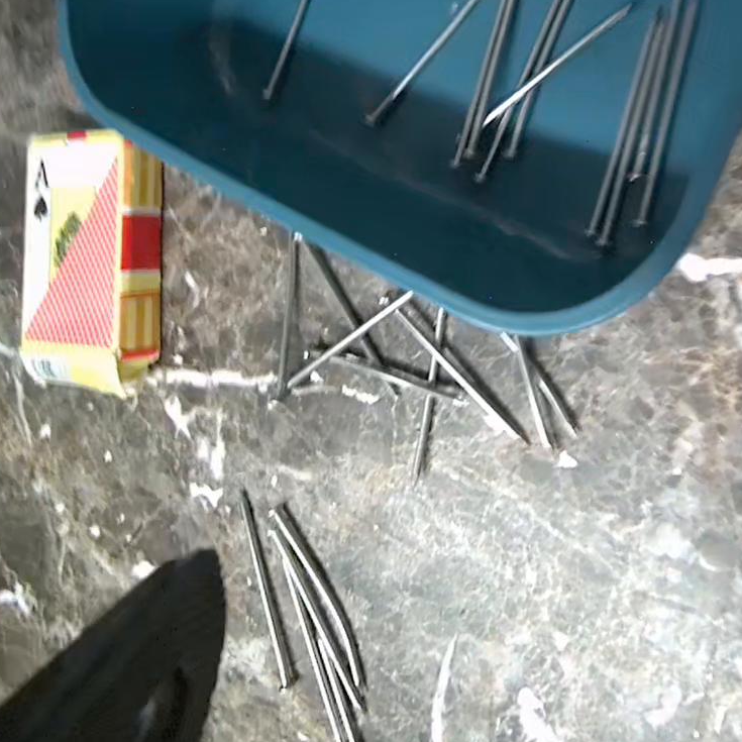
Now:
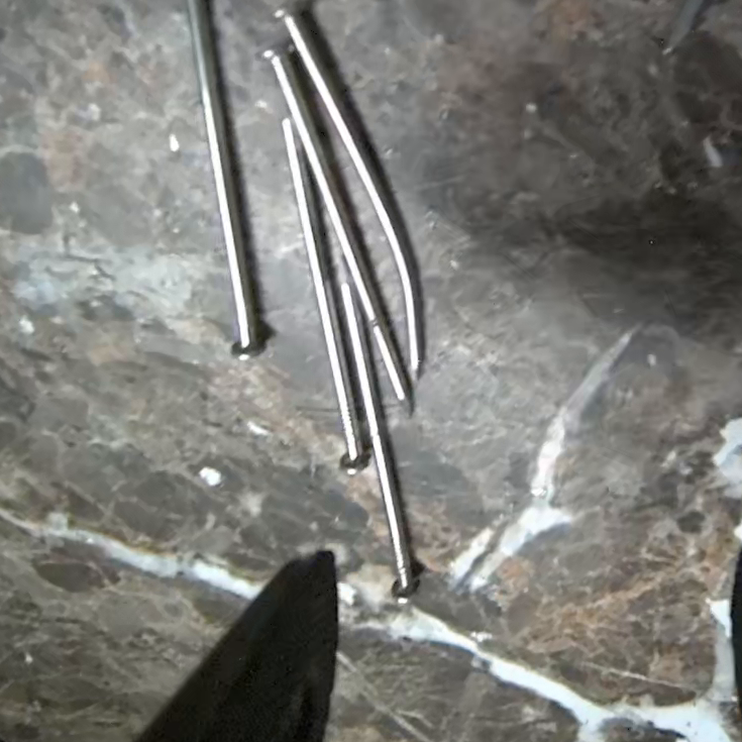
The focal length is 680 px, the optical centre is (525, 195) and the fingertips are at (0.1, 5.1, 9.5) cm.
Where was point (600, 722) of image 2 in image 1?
out of view
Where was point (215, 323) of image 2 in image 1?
[275, 674]
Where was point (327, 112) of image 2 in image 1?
[297, 552]
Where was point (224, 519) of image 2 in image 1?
out of view
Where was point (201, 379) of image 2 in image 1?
[275, 709]
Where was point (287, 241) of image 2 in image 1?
[296, 622]
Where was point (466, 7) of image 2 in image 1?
[341, 487]
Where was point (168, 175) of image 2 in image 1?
[248, 597]
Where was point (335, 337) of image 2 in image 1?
[321, 673]
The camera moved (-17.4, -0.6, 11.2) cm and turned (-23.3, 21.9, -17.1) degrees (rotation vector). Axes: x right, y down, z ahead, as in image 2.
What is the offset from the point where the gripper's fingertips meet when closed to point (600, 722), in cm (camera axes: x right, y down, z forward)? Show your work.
In image 1: out of view, so can't triangulate
Depth by eye ~ 16.5 cm
Right of the camera ~ 1.8 cm
Down from the camera ~ 11.9 cm
From the fingertips = (right, down, depth) - fingertips = (1.8, 11.9, 16.5) - (0.1, 5.1, 9.5) = (1.7, 6.8, 7.0) cm
Between the fingers? no
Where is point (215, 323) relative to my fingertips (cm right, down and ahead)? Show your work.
In image 1: (275, 674)
Lens distortion: small
Without the rotation = (275, 674) rotated by (23.3, -21.9, 17.1) degrees = (-117, 274)
Shift in x = -117 - 215 = -332 px
Pixels from centre = -117 - 525 = -642 px
Depth = (focal length * move right - pixels from centre * move ahead) / shift = (680 * (-17.4) - (-642) * 11.2) / (-332) = (-11832 - (-7190.4)) / (-332) = -4641.6 / (-332) = 14.0 cm
Right of the camera ~ -6.4 cm
Down from the camera ~ 2.4 cm
From the fingertips = (right, down, depth) - fingertips = (-6.4, 2.4, 14.0) - (0.1, 5.1, 9.5) = (-6.5, -2.7, 4.5) cm
Between the fingers? no
